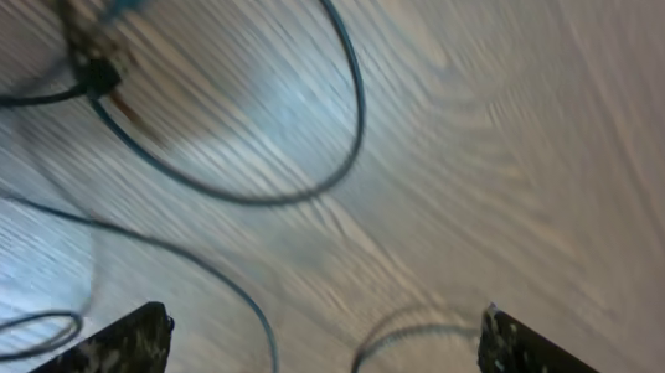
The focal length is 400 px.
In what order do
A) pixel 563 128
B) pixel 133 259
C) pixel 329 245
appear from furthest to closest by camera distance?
pixel 563 128, pixel 329 245, pixel 133 259

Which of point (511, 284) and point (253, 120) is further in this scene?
point (511, 284)

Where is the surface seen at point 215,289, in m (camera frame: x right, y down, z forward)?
(-0.080, 0.070, 0.275)

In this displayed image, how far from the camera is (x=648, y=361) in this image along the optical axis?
500 millimetres

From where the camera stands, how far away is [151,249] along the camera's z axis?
251mm

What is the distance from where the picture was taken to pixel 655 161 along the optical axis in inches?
14.82

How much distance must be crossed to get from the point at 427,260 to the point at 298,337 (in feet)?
0.39

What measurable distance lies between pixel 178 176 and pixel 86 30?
8.9 cm

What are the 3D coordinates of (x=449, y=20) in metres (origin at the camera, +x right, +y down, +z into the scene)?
(0.077, -0.109, 0.263)

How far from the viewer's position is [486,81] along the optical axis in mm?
288

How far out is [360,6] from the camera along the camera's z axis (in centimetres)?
24.2

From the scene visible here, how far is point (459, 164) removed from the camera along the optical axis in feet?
1.00

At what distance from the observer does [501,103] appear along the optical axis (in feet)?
0.98

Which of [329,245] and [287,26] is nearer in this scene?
[287,26]

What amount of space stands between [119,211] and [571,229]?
1.220ft

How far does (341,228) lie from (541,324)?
0.843ft

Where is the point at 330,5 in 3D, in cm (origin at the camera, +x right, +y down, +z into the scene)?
(-0.1, -10.7, 23.6)

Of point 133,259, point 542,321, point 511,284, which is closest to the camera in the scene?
point 133,259

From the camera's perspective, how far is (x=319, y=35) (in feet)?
0.79

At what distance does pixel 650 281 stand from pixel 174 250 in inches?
19.38

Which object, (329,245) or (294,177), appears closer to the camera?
(294,177)

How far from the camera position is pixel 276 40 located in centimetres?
23.3

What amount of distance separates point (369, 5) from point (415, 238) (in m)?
0.17
